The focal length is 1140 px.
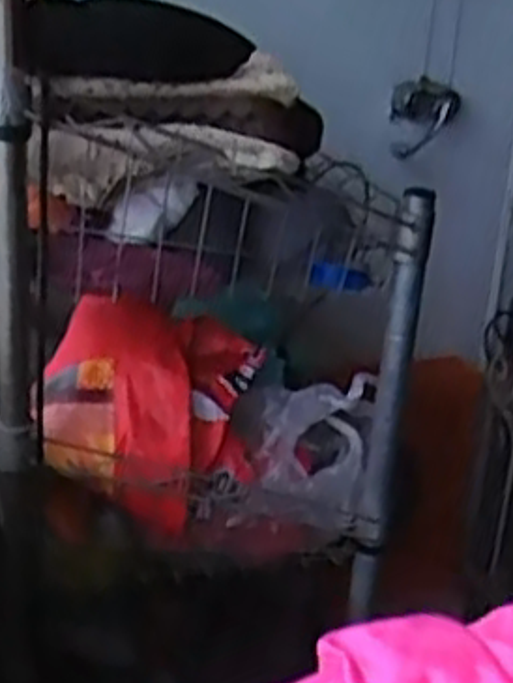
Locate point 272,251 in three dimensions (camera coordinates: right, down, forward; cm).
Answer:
(1.1, -6.7, 86.8)

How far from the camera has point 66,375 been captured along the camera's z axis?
0.925 meters

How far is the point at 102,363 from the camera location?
0.921 metres

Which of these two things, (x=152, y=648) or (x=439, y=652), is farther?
(x=152, y=648)

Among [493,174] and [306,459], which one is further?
[493,174]

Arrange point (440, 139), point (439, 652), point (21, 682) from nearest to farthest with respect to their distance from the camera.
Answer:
point (439, 652), point (21, 682), point (440, 139)

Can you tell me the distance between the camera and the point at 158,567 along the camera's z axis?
0.985 metres

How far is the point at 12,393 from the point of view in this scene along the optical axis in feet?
2.798

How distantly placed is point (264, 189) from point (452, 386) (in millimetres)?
1015

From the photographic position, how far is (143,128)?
0.786 meters

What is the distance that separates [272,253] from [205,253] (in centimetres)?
5.2

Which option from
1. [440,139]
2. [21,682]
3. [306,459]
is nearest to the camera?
[21,682]

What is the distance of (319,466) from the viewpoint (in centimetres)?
105.1

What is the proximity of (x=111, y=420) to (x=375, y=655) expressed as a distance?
555 mm

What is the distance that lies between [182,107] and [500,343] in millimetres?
1093

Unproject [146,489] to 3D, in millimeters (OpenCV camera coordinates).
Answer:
(-88, 118, 906)

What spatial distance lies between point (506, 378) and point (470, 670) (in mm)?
1441

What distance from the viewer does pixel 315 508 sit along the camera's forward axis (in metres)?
0.965

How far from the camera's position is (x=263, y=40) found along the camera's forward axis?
1.752m

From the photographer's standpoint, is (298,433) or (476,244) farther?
(476,244)

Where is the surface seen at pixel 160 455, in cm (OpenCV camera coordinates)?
(-7.7, 9.1, 90.6)

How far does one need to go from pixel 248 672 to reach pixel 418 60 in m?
0.855

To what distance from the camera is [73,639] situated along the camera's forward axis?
95.8 cm
